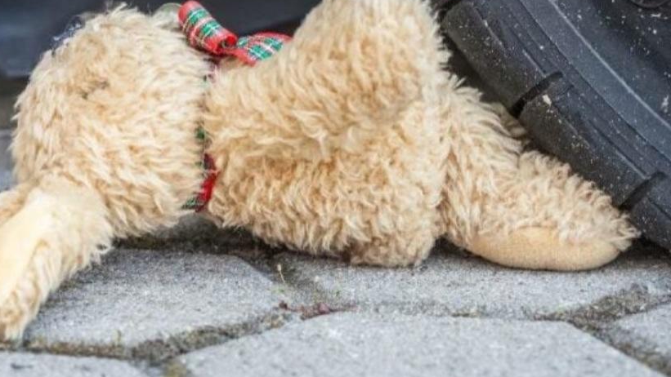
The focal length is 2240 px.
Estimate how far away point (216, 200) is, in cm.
108.0
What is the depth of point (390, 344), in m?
0.980
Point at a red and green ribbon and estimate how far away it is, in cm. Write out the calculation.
Position in the image: (219, 51)
Opposite edges: (203, 208), (225, 28)
Span in pixels = √((225 − 203)² + (208 − 28)²) = 181 px
Actual span ≈ 8.8 cm
Depth = focal length × actual span ÷ span in pixels = 2240 × 8.8 ÷ 181 = 108.9 cm
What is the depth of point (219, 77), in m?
1.066
